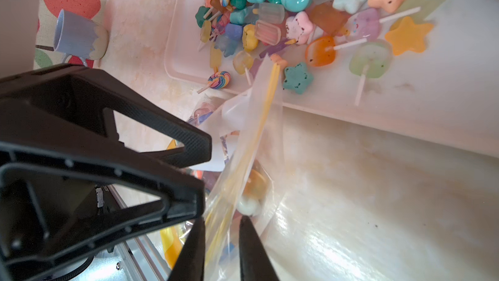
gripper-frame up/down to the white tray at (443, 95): Up 4.3 cm
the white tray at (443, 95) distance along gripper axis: 4.8 cm
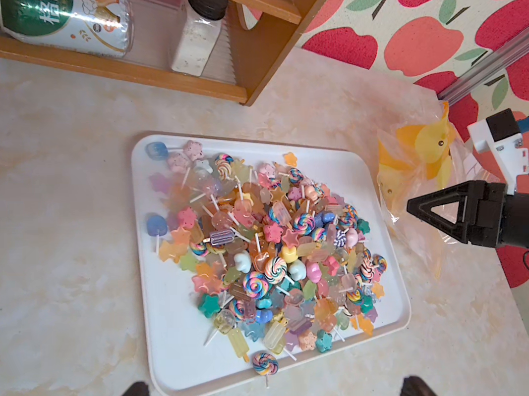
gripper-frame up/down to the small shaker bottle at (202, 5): Up 10.7 cm
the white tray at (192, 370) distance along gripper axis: 16.4 cm
